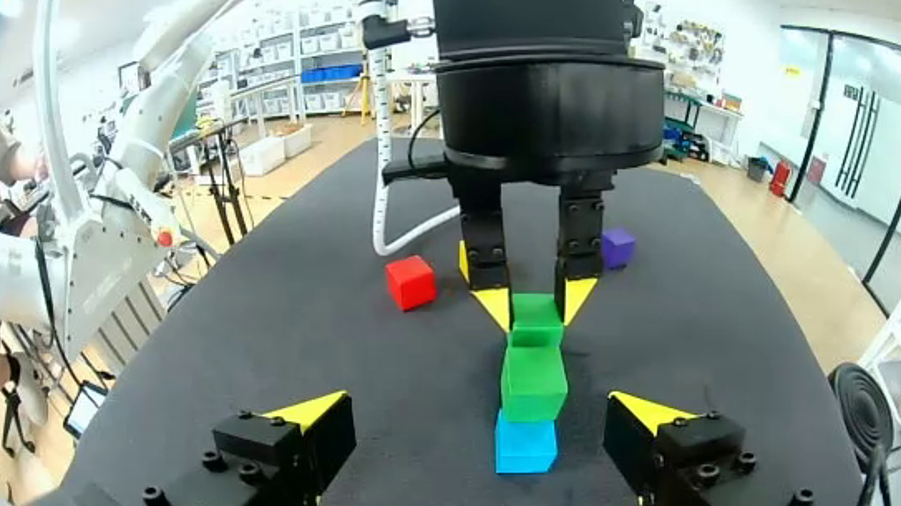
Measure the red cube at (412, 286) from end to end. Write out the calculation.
True size ≈ 4.0 cm
Edge pixels: (405, 258), (418, 305)
Apparent size = sqrt((418 - 405)^2 + (305 - 258)^2) = 49 px
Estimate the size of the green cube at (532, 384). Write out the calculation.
True size ≈ 3.2 cm
Edge pixels: (501, 384), (566, 384)
Apparent size = 566 - 501 = 65 px
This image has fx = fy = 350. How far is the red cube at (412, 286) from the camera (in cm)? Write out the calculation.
Distance = focal length * true size / apparent size = 350 * 4.0 / 49 = 28.6 cm
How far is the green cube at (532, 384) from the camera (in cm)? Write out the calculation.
Distance = focal length * true size / apparent size = 350 * 3.2 / 65 = 17.2 cm
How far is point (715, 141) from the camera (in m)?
3.671
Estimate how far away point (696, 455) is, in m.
0.060
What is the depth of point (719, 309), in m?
0.308
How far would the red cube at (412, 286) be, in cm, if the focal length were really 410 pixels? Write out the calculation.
Distance = focal length * true size / apparent size = 410 * 4.0 / 49 = 33.5 cm
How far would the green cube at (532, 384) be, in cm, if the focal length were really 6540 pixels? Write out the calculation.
Distance = focal length * true size / apparent size = 6540 * 3.2 / 65 = 322.0 cm
